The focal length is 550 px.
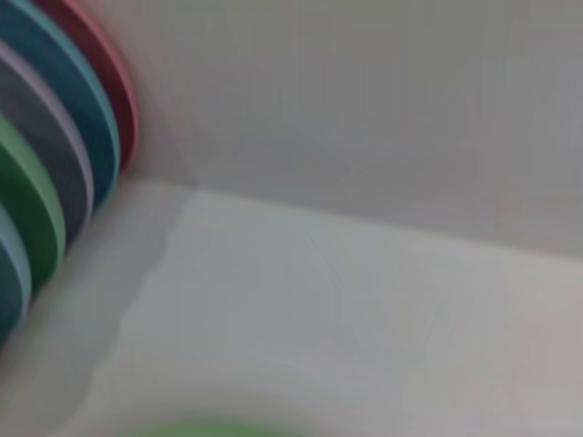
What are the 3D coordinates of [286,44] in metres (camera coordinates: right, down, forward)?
(-0.006, -0.101, 0.318)

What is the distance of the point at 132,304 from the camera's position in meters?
0.358

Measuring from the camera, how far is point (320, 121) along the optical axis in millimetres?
353

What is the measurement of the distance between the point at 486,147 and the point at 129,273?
0.800 feet

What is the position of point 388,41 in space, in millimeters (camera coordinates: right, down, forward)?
(50, -99, 306)

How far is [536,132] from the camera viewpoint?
324mm

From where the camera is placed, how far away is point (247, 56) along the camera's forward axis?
1.093 feet

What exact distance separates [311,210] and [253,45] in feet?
0.430

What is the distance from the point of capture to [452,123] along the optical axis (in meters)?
0.332

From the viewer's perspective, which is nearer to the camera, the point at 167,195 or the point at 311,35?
the point at 311,35

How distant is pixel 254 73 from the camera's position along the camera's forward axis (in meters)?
0.340

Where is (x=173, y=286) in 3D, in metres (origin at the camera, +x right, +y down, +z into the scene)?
(-0.082, 0.044, 0.365)

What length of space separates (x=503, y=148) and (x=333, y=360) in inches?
6.32

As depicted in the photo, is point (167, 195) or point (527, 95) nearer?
point (527, 95)

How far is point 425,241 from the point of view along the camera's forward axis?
1.277 feet

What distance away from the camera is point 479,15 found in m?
0.280

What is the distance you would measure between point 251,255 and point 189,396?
10.5cm

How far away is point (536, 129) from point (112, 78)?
0.857 feet

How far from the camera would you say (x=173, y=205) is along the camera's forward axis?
1.365ft
